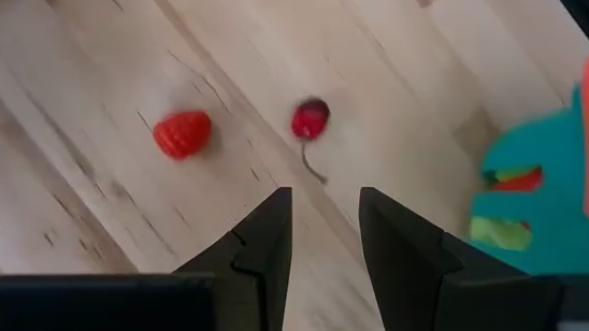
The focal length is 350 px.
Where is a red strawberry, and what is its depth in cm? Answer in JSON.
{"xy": [183, 133], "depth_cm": 16.2}
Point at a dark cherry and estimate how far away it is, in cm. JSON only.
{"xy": [311, 118], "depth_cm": 18.0}
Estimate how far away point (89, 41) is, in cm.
17.7
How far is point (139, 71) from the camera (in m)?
0.180
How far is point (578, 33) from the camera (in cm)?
24.5
